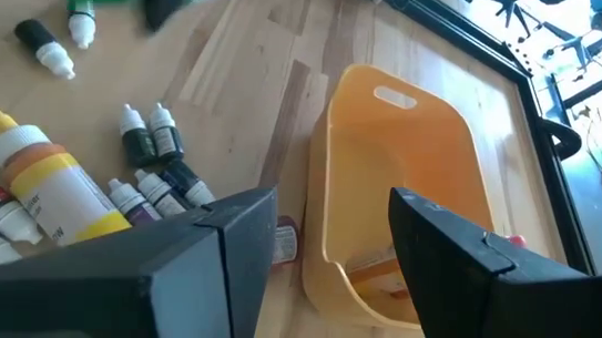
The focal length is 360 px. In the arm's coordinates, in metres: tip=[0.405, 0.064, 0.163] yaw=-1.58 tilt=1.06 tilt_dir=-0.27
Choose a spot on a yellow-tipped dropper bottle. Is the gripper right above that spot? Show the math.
Yellow-tipped dropper bottle: at (59, 194)
Spot straight below the gripper: (207, 309)
Offset right in the image ≈ -0.099 m
Offset up in the image ≈ 0.043 m
Image right, in the arm's axes = (cos(yaw), sin(yaw)) = (cos(-1.58), sin(-1.58)) = (-0.009, -1.000)
Image up, in the arm's axes = (-sin(yaw), cos(yaw)) = (1.000, -0.009)
Move = offset right · image right + offset up · image up = -0.099 · (-0.009, -1.000) + 0.043 · (1.000, -0.009) = (0.044, 0.099) m
Goal = tip + move = (0.405, 0.064) + (0.044, 0.099) = (0.449, 0.163) m
Length of the move = √(0.044² + 0.099²) = 0.108 m
Lined up (within 0.02 m)? 0.108 ≥ 0.02, so no
